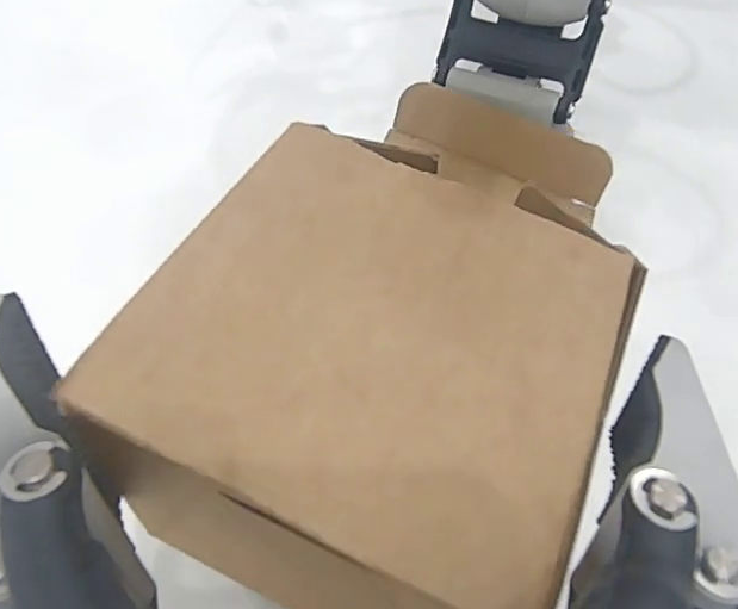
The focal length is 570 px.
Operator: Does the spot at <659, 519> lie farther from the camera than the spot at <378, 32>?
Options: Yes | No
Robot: No
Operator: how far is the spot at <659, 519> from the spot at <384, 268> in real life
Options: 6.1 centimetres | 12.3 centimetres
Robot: 6.1 centimetres
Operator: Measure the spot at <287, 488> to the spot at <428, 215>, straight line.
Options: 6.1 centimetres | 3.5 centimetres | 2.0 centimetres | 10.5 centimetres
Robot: 6.1 centimetres
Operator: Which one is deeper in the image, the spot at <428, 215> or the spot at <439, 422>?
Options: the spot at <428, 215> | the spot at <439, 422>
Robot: the spot at <428, 215>
